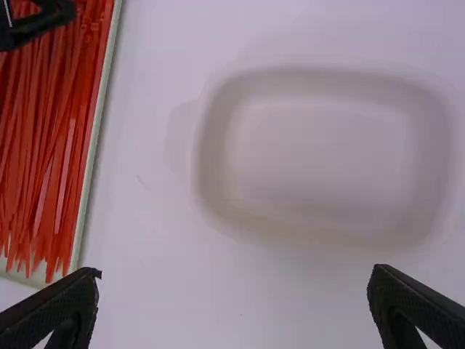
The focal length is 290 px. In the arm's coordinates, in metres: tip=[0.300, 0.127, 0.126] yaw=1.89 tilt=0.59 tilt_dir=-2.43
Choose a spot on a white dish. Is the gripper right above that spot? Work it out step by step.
White dish: at (320, 161)
Spot straight below the gripper: (282, 232)
Offset right in the picture ≈ 0.035 m
Offset up in the picture ≈ 0.061 m
Picture right, in the arm's axes = (cos(yaw), sin(yaw)) = (cos(1.89), sin(1.89)) = (-0.314, 0.949)
Picture up, in the arm's axes = (-sin(yaw), cos(yaw)) = (-0.949, -0.314)
Move = offset right * picture right + offset up * picture up = 0.035 * (-0.314, 0.949) + 0.061 * (-0.949, -0.314) = (-0.069, 0.014) m
New position = tip + move = (0.300, 0.127) + (-0.069, 0.014) = (0.231, 0.141) m
Distance to move = sqrt((-0.069)^2 + 0.014^2) = 0.070 m
Lined up (within 0.02 m)? 0.070 >= 0.02, so no
